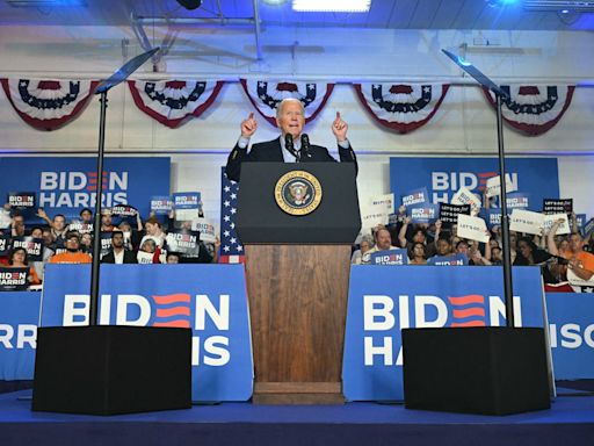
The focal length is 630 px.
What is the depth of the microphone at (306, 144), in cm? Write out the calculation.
Edge pixels: (304, 133), (306, 157)
Real span parallel to the image plane: about 10.1 cm
Apparent span = sqrt((306 - 304)^2 + (157 - 133)^2) = 24 px
Depth = focal length * real span / apparent span = 630 * 10.1 / 24 = 265.1 cm
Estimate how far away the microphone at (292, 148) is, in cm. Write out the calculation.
Edge pixels: (286, 134), (296, 162)
Real span parallel to the image plane: about 12.7 cm
Apparent span = sqrt((296 - 286)^2 + (162 - 134)^2) = 30 px
Depth = focal length * real span / apparent span = 630 * 12.7 / 30 = 266.7 cm
